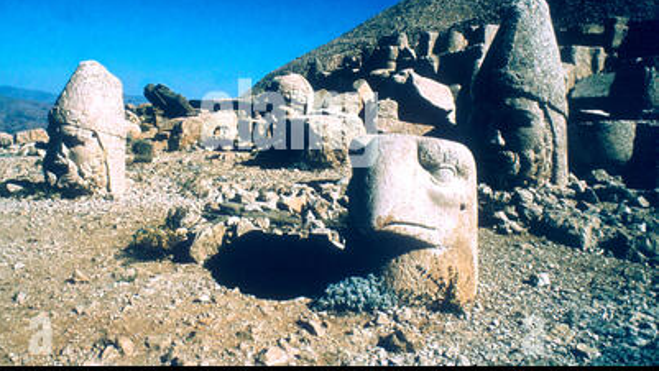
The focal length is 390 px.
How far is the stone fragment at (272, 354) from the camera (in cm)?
292.2
